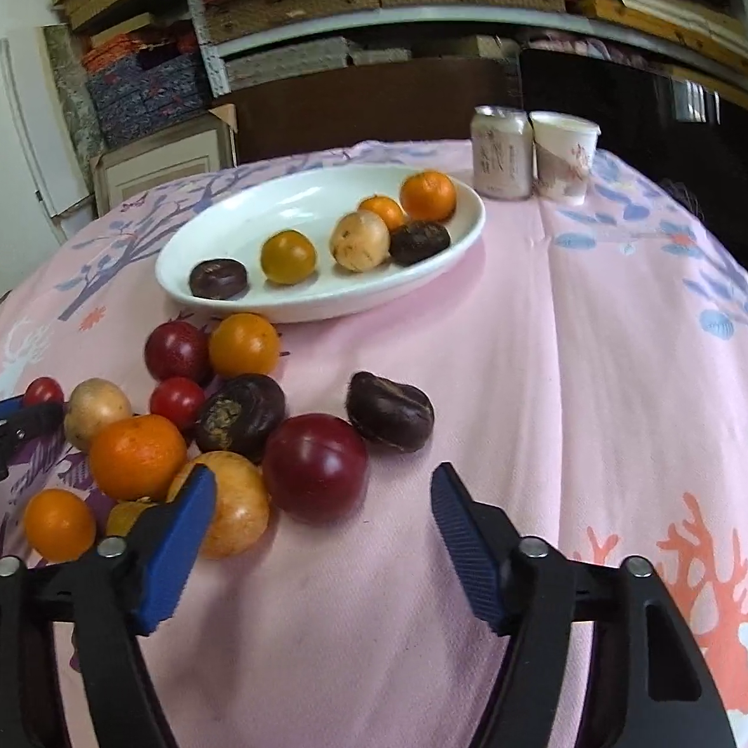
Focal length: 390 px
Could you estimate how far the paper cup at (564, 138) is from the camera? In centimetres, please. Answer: roughly 26.1 cm
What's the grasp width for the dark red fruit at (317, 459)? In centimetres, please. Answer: roughly 3.9 cm
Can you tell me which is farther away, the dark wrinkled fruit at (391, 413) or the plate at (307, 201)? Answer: the plate
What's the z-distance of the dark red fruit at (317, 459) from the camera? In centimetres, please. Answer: roughly 13.4 cm
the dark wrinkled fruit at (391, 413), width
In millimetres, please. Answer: roughly 25 mm
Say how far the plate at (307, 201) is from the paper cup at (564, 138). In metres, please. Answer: roughly 0.263 m
